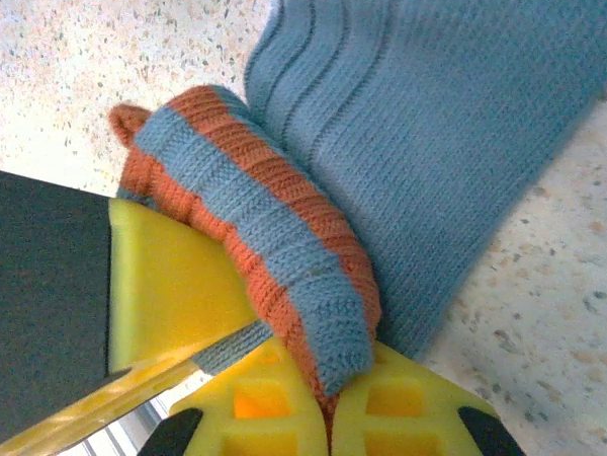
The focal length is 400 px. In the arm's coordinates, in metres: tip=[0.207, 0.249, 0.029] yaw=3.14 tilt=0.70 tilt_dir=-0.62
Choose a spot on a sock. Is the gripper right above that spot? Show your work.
Sock: at (422, 90)
Going straight down, the gripper lands at: (374, 334)
Error right in the image ≈ 0.016 m
Error up in the image ≈ 0.064 m
Image right, in the arm's axes = (cos(yaw), sin(yaw)) = (cos(3.14), sin(3.14)) = (-1.000, 0.002)
Image up, in the arm's axes = (-sin(yaw), cos(yaw)) = (-0.002, -1.000)
Move = error right × image right + error up × image up = 0.016 × (-1.000, 0.002) + 0.064 × (-0.002, -1.000) = (-0.016, -0.064) m
Target = tip + move = (0.207, 0.249) + (-0.016, -0.064) = (0.191, 0.185) m
Distance to move = √((-0.016)² + (-0.064)²) = 0.066 m
Lined up (within 0.02 m)? 0.066 ≥ 0.02, so no
